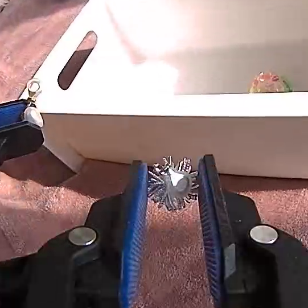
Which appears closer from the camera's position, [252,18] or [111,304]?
[111,304]

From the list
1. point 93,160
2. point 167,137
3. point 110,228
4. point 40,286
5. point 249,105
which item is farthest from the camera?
point 93,160

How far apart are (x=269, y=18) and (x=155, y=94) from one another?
141mm

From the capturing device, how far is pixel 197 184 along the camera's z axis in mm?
121

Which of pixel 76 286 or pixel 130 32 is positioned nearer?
pixel 76 286

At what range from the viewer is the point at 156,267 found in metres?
0.252

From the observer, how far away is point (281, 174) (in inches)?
9.26

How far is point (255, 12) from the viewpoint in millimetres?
301

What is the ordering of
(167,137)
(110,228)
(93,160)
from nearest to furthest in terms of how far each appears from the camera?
(110,228) → (167,137) → (93,160)

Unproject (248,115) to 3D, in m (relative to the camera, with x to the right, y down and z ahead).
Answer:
(0.046, -0.018, 0.169)

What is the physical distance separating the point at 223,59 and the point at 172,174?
0.828ft

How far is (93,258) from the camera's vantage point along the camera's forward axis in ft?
0.276

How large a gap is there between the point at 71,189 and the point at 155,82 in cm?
14.5

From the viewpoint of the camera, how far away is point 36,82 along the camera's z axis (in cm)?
30.0

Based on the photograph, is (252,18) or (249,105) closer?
(249,105)

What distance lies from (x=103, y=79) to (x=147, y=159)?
13.6 cm

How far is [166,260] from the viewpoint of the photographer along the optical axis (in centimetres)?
25.2

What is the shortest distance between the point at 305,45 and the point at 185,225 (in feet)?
0.658

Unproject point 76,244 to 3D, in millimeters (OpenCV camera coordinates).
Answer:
(-19, 23, 84)

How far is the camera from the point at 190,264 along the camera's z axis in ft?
0.789

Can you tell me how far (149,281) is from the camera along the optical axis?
24.8 cm

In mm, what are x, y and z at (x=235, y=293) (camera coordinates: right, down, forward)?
(18, 32, 74)

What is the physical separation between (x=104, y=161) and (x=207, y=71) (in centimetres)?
13.7
